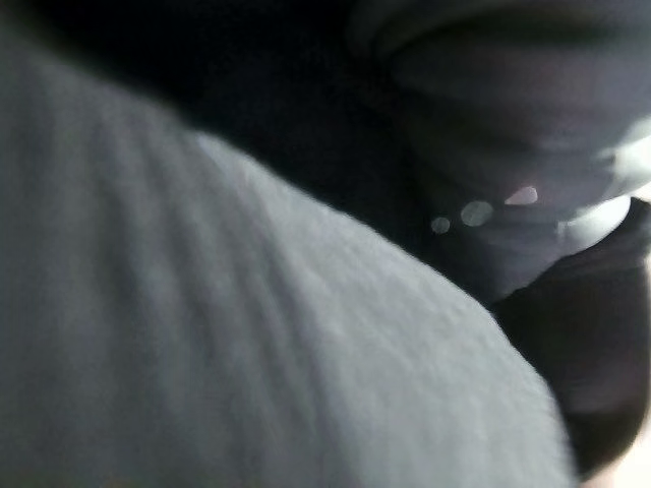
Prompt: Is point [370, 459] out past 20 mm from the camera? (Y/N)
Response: Y.

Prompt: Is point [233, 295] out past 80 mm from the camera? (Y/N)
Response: N.

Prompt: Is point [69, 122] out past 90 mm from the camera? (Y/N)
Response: N.

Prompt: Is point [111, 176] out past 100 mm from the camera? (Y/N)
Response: N.

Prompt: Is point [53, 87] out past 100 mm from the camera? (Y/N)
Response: N.

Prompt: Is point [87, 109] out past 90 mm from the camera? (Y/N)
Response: N.

